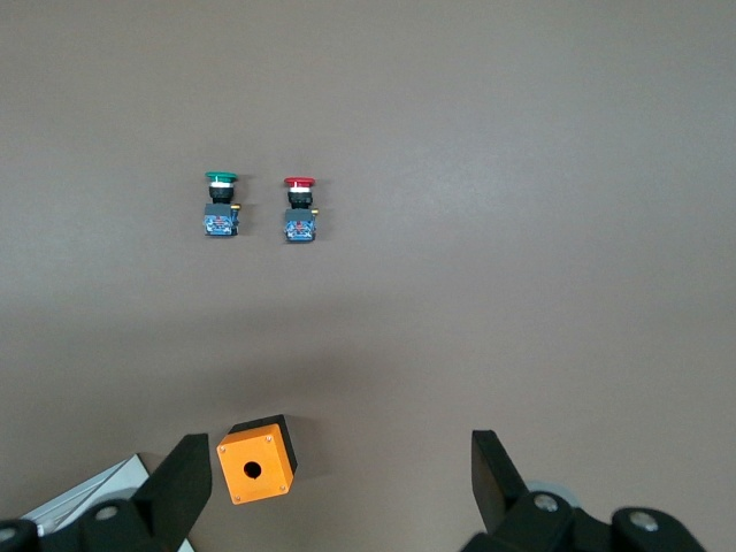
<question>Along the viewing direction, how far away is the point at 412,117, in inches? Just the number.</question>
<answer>21.9</answer>
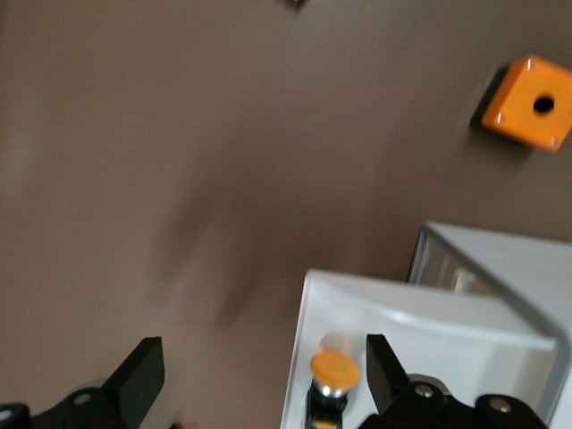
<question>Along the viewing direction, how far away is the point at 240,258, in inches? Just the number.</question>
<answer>20.1</answer>
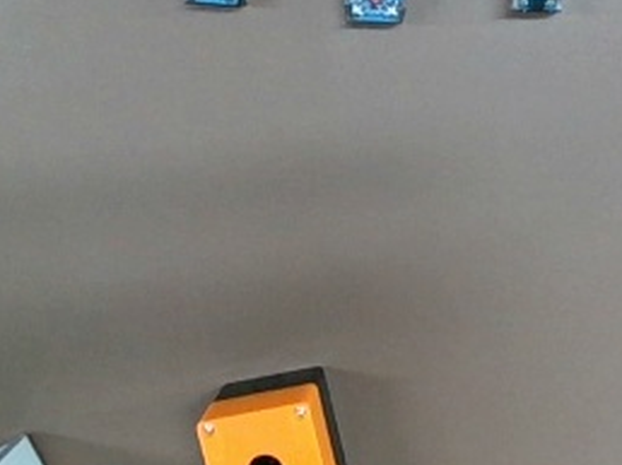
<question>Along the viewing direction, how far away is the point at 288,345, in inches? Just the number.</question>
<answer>25.7</answer>
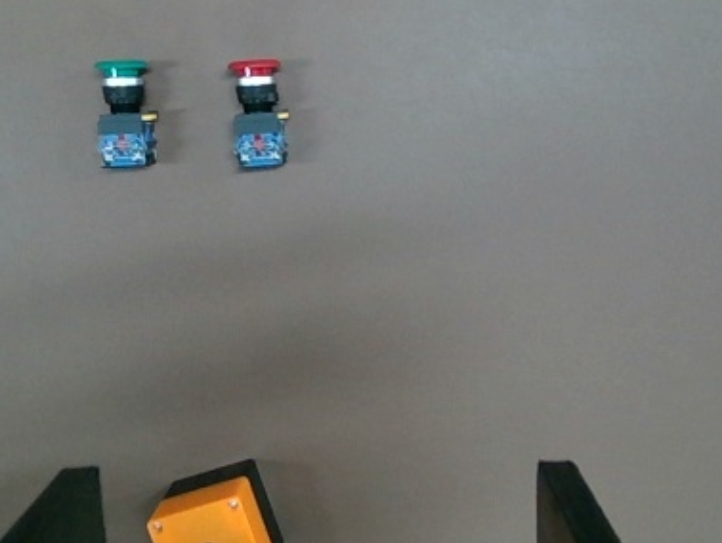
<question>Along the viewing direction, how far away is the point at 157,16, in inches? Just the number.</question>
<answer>21.3</answer>
